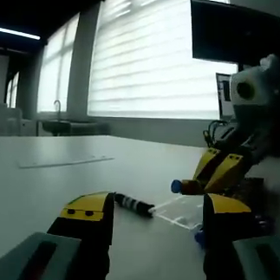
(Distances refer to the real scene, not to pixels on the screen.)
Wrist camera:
distance between the point at (68, 265) and the point at (57, 189): 12.7 in
closest to lens, the point at (57, 189) or the point at (68, 265): The point at (68, 265)
line length the point at (96, 211) to the point at (80, 41): 119.4 in
distance camera to the point at (11, 82): 177.2 in
